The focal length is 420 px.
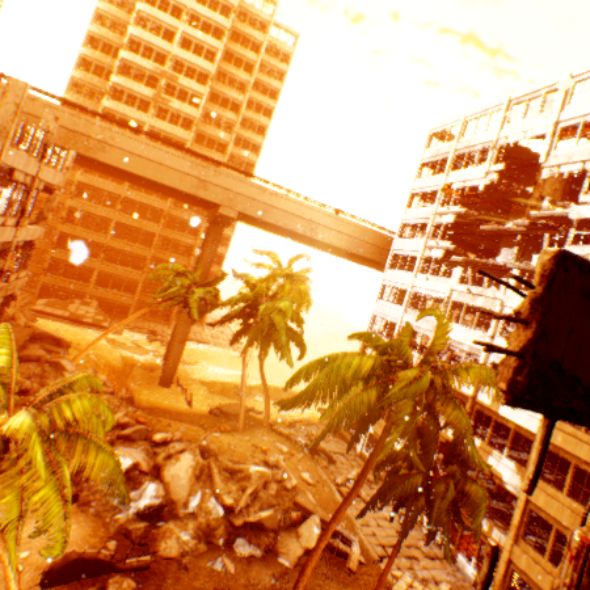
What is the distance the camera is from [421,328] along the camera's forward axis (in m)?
31.8

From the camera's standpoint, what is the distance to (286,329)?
3341 cm

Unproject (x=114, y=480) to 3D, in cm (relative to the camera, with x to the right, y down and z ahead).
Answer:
(-506, 521, 1294)

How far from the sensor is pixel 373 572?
21311mm

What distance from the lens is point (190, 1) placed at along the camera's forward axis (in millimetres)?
48969

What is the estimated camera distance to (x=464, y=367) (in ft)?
47.7

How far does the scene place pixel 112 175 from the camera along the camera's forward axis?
42955mm

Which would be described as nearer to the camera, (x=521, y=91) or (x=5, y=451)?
(x=5, y=451)

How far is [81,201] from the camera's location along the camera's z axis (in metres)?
49.4

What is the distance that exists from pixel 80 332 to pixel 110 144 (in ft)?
60.3

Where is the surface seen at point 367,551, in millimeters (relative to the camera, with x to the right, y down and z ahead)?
(3916, 13183, 22633)

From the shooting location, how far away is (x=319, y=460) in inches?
1232

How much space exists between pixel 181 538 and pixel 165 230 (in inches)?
1748

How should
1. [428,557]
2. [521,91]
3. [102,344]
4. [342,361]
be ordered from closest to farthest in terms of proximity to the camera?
1. [342,361]
2. [428,557]
3. [521,91]
4. [102,344]

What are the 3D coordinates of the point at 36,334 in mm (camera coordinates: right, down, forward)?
(-17873, 2568, 31307)

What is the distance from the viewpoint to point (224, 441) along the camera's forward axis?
92.2 feet

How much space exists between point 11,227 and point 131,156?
16426mm

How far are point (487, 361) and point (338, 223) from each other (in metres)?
19.9

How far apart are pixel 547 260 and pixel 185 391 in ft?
134

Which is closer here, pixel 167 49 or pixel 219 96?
pixel 167 49

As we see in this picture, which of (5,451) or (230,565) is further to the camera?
(230,565)

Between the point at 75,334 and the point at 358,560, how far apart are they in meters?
30.9

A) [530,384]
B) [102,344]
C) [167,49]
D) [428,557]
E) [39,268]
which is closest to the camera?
[530,384]
